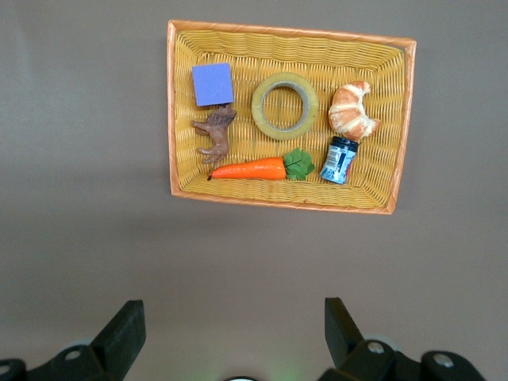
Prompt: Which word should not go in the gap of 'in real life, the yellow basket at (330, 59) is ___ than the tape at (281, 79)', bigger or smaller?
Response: Smaller.

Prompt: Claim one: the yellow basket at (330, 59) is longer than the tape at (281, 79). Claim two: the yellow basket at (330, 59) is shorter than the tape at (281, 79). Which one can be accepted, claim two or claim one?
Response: Claim one.

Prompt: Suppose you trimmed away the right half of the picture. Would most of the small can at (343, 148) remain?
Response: No.

